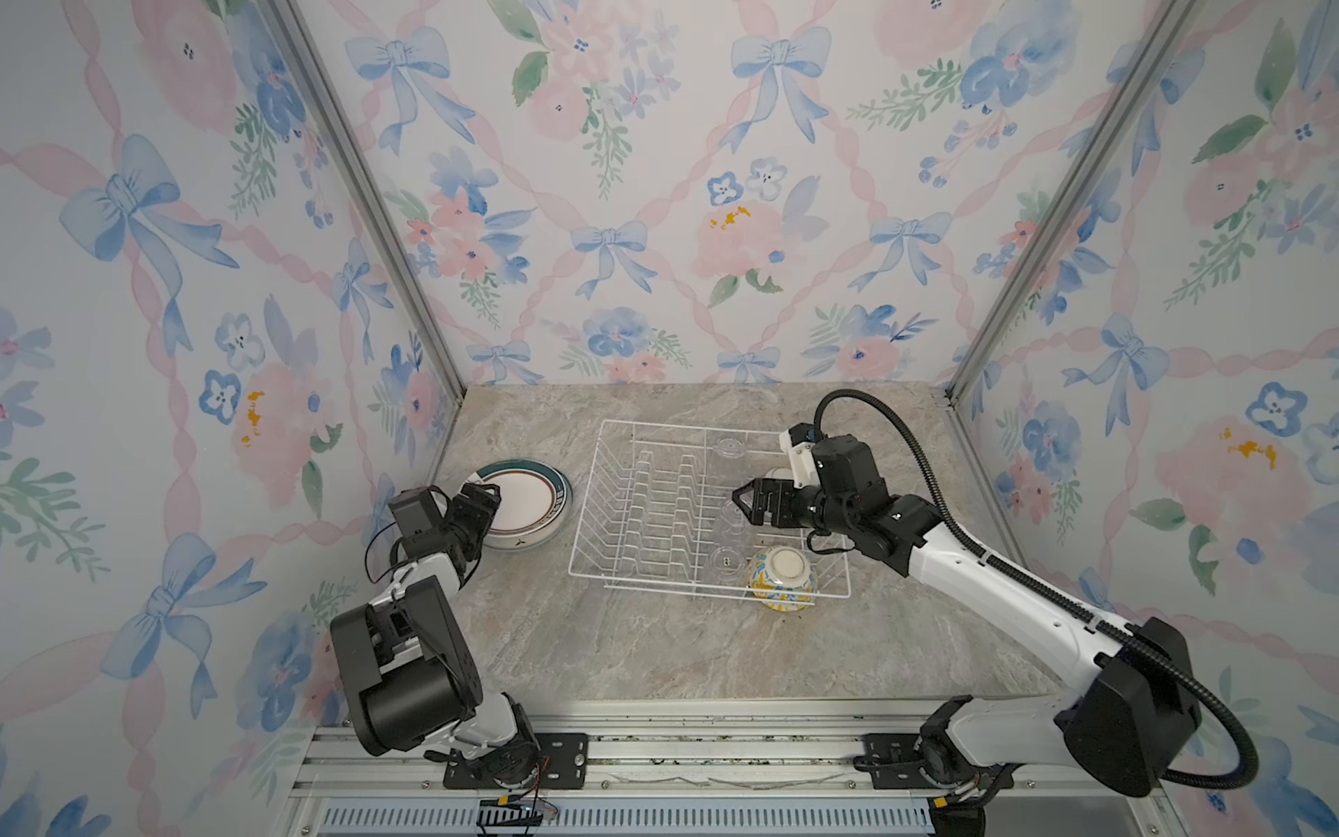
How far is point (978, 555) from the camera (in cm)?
51.8
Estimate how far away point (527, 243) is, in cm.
98.3
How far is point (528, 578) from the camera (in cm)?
93.8
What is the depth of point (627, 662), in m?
0.85
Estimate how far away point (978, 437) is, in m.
1.18
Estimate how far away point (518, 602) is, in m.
0.91
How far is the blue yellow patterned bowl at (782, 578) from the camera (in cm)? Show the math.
Actual span ≈ 11.3 cm
Opposite edges: (782, 544), (782, 613)
Span in the image = 613 − 544 = 69 px
Focal length ≈ 520 px
Distance = focal length × actual span ÷ span in the image = 520 × 11.3 ÷ 69 = 85.2 cm
